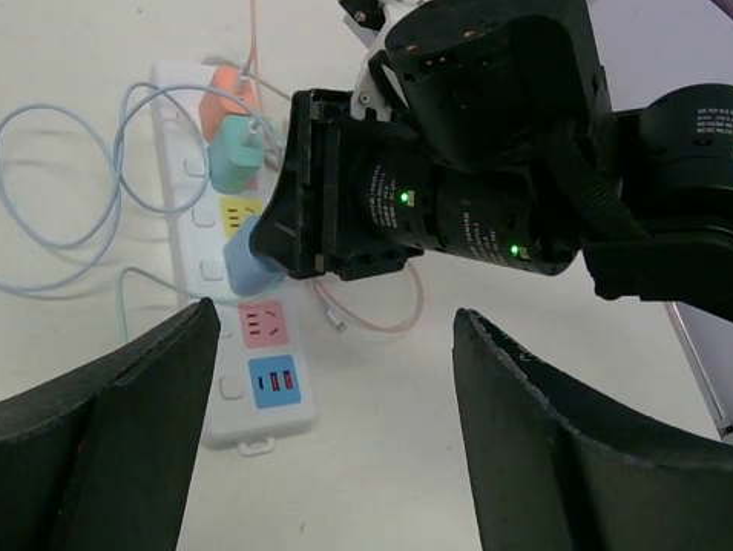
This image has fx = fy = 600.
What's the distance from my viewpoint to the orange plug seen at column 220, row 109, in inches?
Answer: 17.4 in
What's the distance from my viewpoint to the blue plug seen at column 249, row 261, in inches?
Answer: 15.6 in
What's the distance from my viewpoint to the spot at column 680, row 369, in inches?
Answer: 28.5 in
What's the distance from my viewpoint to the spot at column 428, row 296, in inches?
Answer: 21.9 in
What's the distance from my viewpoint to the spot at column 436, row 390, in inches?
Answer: 20.4 in
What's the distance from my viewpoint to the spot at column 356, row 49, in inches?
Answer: 25.3 in
